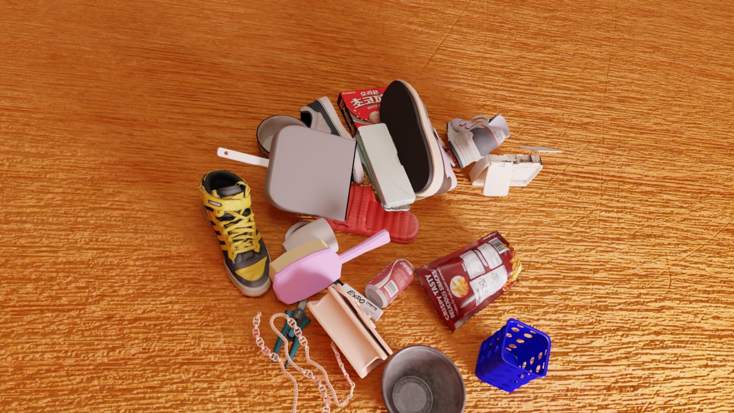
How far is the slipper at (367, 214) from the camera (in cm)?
106.5
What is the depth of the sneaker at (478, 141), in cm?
115.4
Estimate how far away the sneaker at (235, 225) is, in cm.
94.0
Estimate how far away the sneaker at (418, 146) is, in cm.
114.5
